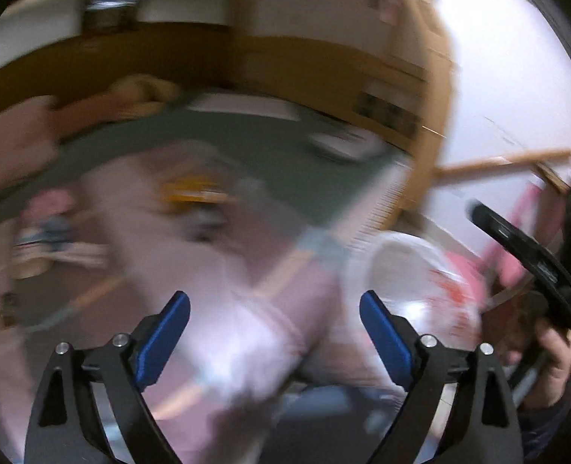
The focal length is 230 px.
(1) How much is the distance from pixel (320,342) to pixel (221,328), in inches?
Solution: about 5.6 inches
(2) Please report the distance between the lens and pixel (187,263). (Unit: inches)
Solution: about 13.6 inches
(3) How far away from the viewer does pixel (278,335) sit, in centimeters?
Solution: about 29.9 centimeters
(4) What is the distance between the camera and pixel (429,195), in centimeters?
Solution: about 113.9 centimeters
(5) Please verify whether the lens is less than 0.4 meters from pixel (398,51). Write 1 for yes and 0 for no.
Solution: 0
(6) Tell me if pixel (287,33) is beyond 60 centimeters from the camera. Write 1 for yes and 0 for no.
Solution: 1
